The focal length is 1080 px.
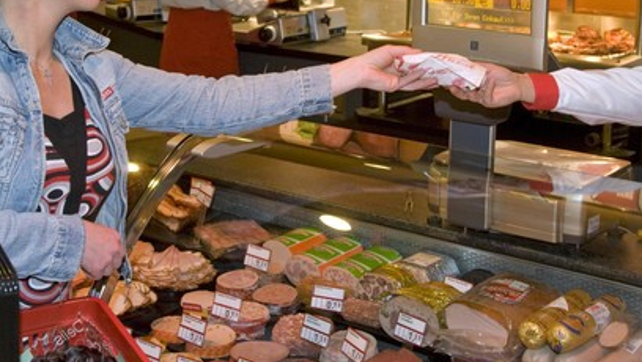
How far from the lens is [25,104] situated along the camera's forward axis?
2.11 meters

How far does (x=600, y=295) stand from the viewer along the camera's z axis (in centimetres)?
264

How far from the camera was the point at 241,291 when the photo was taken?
303 cm

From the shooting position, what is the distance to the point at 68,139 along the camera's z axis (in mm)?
2176

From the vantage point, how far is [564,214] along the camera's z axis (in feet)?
8.71

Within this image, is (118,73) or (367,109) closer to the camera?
(118,73)

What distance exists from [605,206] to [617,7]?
4.46 metres

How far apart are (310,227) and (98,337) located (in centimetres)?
119

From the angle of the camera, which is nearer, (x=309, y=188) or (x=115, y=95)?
(x=115, y=95)

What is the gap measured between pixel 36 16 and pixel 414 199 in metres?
1.19

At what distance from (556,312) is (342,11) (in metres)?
5.15

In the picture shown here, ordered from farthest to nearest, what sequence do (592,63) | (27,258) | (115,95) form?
(592,63) → (115,95) → (27,258)

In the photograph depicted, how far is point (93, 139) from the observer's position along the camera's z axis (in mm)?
2223

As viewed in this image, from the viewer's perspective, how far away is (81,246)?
1.98 m

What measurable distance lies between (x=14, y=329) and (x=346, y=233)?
4.62ft

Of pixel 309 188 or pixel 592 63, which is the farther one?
pixel 592 63

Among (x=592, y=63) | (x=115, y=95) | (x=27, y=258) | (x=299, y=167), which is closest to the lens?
(x=27, y=258)

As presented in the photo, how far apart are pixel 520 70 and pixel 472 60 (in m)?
0.55

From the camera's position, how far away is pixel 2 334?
69.8 inches

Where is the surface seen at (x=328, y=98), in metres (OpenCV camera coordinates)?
(0.02, -0.19, 2.48)

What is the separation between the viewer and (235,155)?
3.46m

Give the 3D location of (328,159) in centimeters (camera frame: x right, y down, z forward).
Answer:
(2, -6, 308)

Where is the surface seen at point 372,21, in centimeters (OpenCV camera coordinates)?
(38, -120, 806)
